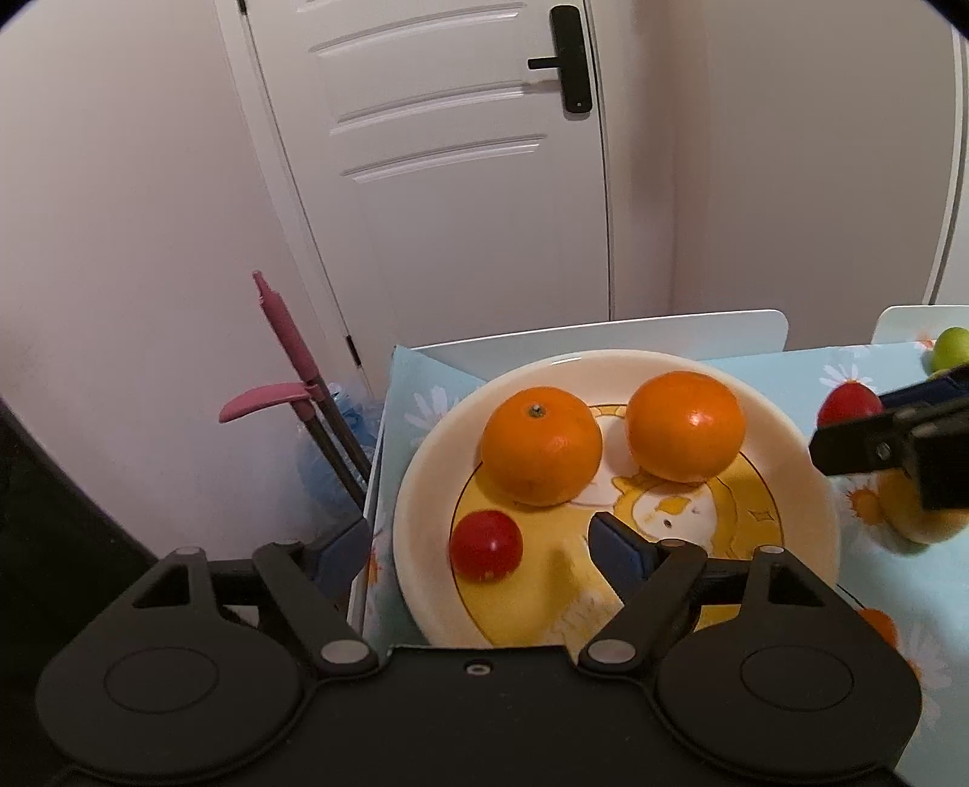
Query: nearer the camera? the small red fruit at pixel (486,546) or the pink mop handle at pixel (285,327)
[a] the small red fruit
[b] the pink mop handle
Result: [a] the small red fruit
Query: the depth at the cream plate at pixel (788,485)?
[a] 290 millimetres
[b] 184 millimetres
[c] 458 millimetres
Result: [b] 184 millimetres
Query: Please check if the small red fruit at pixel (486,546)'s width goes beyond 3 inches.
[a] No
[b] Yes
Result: [a] No
